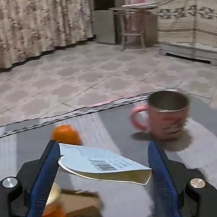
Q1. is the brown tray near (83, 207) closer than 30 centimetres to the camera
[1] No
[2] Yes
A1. [2] Yes

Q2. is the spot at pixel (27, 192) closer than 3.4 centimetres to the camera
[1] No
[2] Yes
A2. [1] No

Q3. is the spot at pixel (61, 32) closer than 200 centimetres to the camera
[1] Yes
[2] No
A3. [2] No

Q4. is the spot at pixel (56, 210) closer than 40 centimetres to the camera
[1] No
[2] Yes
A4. [2] Yes

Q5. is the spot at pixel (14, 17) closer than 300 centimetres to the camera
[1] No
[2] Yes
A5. [2] Yes

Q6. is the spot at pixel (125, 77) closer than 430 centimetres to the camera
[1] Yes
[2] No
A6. [1] Yes

